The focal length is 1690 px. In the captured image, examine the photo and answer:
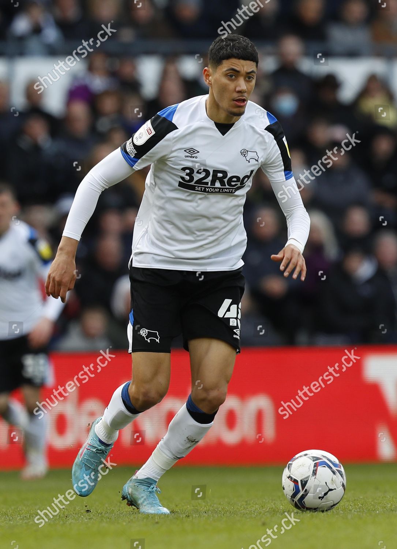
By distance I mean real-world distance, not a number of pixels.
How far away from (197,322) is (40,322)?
562cm

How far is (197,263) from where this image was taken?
10.2m

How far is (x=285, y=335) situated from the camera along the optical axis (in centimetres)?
2027

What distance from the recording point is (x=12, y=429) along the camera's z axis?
54.5 feet

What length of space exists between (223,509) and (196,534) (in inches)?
95.9

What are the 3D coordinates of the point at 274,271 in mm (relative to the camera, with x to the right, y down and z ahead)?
(919, -38, 20453)

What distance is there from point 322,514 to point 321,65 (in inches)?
589

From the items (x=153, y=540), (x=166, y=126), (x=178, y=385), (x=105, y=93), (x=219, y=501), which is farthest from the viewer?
(x=105, y=93)

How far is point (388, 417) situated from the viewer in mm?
18000

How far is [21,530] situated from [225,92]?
274 centimetres

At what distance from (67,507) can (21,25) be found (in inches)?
481

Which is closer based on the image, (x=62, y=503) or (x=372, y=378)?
(x=62, y=503)

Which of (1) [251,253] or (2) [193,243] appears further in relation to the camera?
(1) [251,253]

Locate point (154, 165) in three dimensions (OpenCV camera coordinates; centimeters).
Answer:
(-27, -66, 1023)

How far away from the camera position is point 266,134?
1030 centimetres

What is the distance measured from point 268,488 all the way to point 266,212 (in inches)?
282

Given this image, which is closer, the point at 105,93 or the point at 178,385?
the point at 178,385

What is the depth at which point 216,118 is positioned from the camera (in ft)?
33.0

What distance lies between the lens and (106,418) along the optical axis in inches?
413

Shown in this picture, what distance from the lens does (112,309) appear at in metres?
19.5

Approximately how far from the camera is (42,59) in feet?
72.6

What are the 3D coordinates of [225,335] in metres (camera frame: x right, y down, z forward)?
(0.16, 0.37, 10.09)

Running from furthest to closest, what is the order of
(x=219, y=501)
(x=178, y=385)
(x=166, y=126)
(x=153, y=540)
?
(x=178, y=385) > (x=219, y=501) > (x=166, y=126) > (x=153, y=540)
